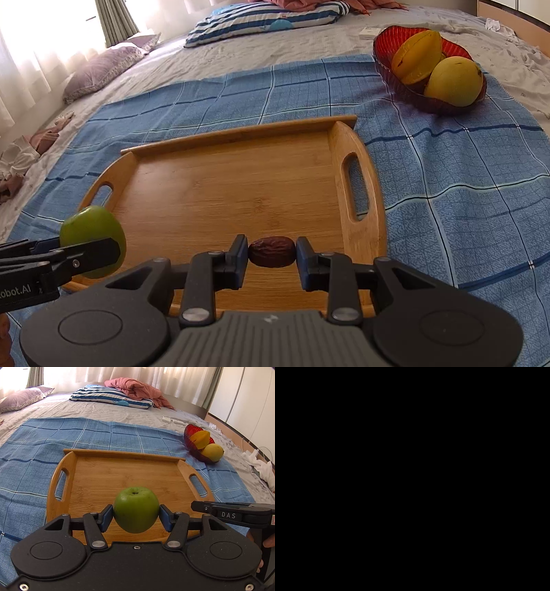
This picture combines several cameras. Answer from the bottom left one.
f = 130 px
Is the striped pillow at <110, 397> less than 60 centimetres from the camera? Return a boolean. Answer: False
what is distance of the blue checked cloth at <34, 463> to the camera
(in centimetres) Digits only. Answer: 26.1
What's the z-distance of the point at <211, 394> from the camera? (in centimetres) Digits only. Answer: 134.3
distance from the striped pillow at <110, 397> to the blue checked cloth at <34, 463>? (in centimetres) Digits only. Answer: 86.5
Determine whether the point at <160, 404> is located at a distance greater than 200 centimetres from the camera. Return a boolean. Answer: False
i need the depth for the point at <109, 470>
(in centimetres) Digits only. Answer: 31.4
